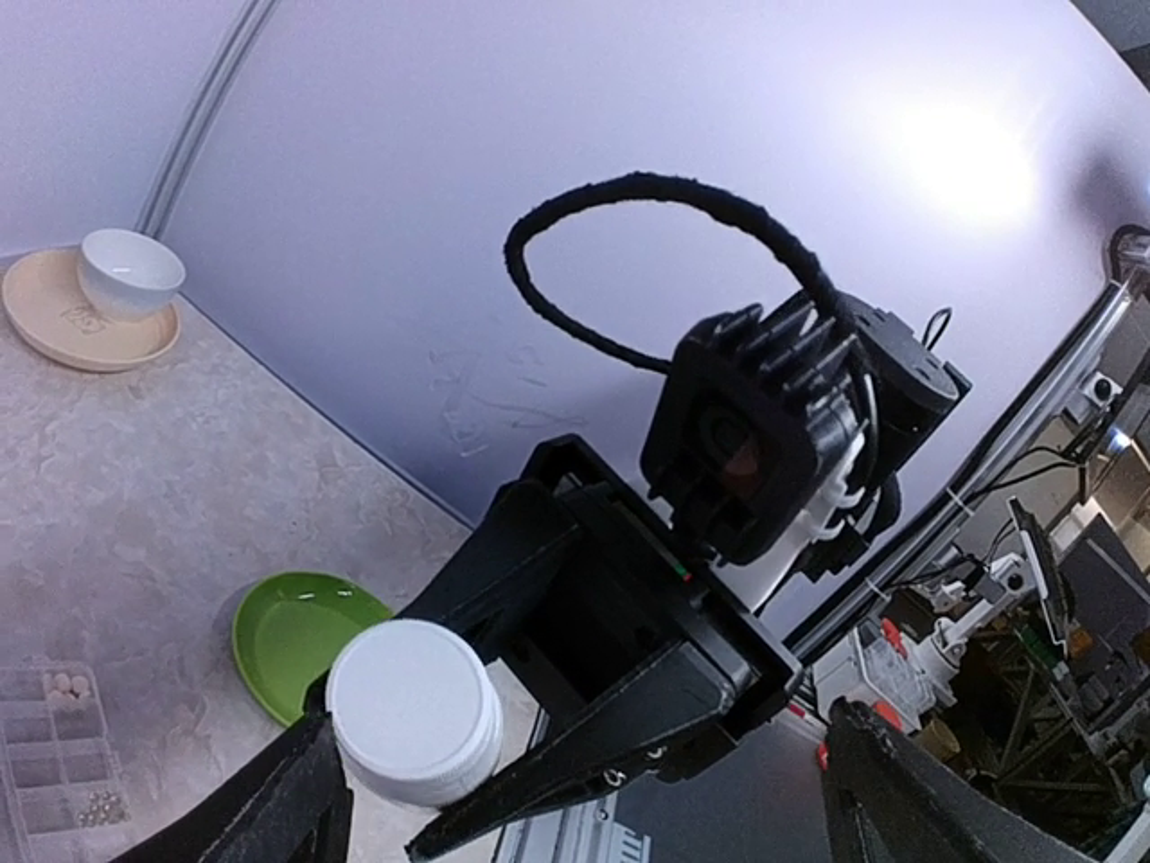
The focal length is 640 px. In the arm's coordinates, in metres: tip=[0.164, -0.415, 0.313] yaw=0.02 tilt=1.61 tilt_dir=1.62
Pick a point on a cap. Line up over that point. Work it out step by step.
Cap: pixel (415, 707)
Where the gripper would land: (479, 831)
Gap right in the image ≈ -0.026 m
Gap up in the image ≈ 0.003 m
Image right, in the arm's axes = (cos(yaw), sin(yaw)) = (cos(0.02), sin(0.02)) = (1.000, 0.020)
Image up, in the arm's axes = (-sin(yaw), cos(yaw)) = (-0.020, 1.000)
Move = gap right × image right + gap up × image up = -0.026 × (1.000, 0.020) + 0.003 × (-0.020, 1.000) = (-0.026, 0.002) m
Goal = tip + move = (0.164, -0.415) + (-0.026, 0.002) = (0.138, -0.413) m
Distance to move = √((-0.026)² + 0.002²) = 0.026 m
Lined up to begin with (within 0.02 m)? 0.026 ≥ 0.02, so no
